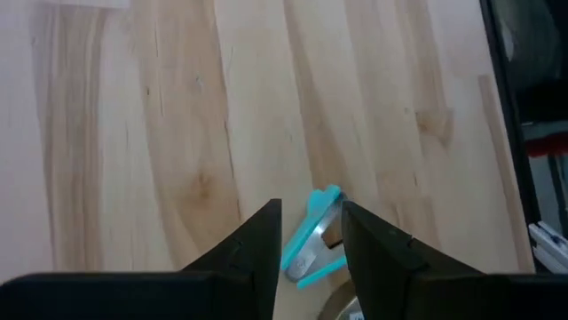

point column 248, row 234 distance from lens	0.08 m.
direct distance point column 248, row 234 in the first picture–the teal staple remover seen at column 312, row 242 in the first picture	0.09 m.
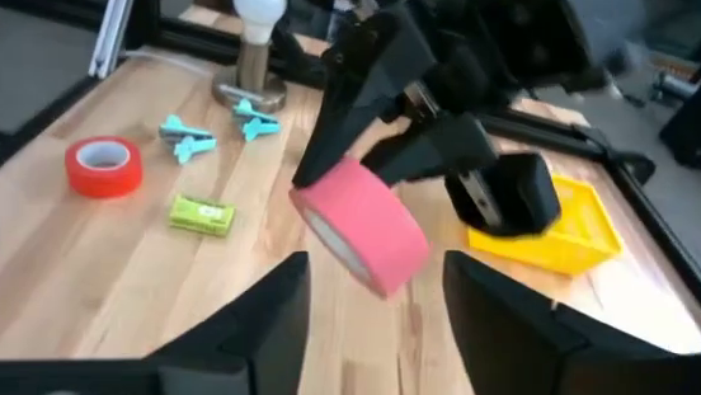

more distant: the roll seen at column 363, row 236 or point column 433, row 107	Point column 433, row 107.
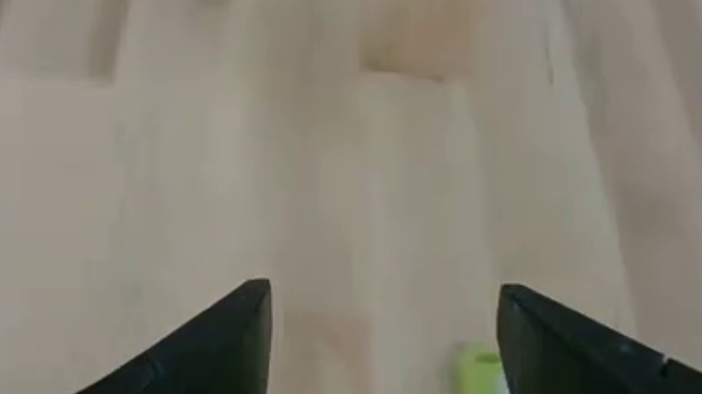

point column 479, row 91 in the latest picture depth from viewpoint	0.23 m.
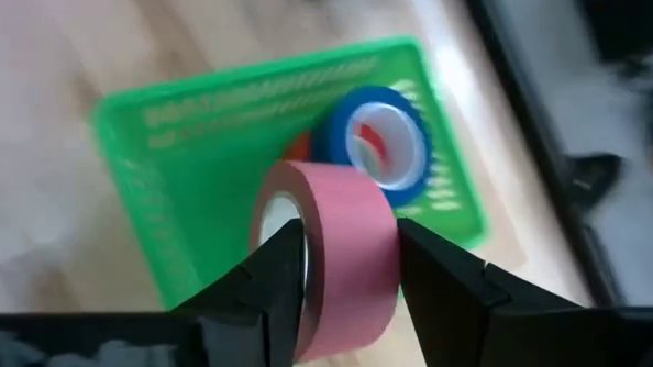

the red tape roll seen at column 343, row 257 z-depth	0.09 m.
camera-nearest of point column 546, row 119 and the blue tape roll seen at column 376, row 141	The blue tape roll seen at column 376, row 141.
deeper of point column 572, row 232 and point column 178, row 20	Point column 572, row 232.
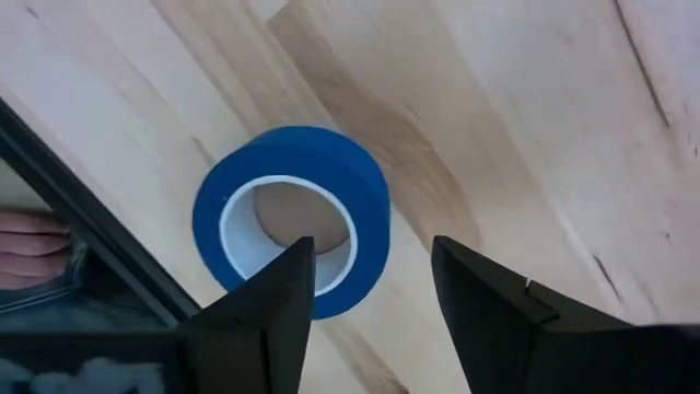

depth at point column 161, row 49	0.11 m.
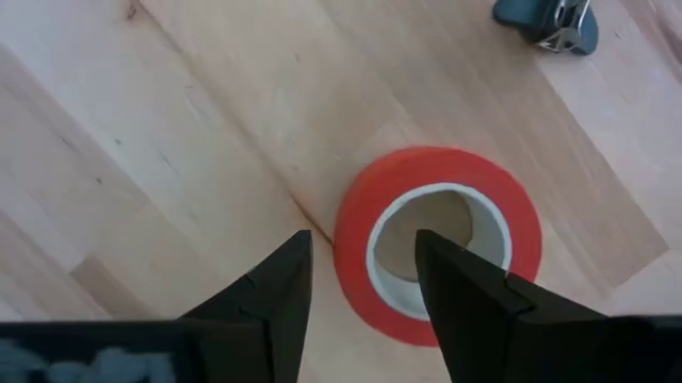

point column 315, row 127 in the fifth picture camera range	0.12 m.
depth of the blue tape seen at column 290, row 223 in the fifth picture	0.13 m.
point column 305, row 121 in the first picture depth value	0.18 m.
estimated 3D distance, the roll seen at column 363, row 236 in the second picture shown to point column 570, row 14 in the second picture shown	0.11 m.
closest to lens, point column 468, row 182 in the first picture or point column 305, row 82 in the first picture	Point column 305, row 82 in the first picture.
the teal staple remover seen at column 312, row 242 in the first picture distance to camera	0.16 m.
